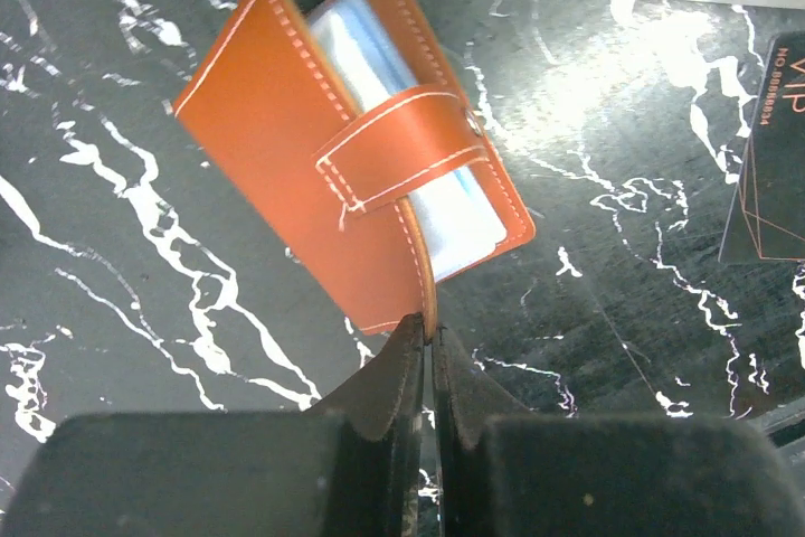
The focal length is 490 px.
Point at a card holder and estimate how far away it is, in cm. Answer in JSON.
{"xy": [325, 162], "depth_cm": 13.1}
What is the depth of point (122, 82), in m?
0.162
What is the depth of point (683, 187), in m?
0.181
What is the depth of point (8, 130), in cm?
16.9
